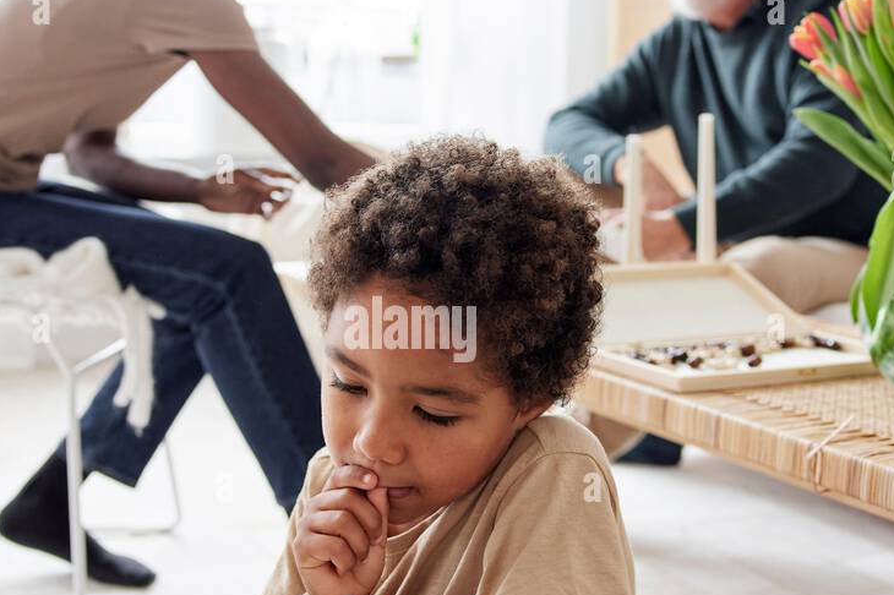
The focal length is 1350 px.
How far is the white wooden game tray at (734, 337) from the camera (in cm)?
181.1
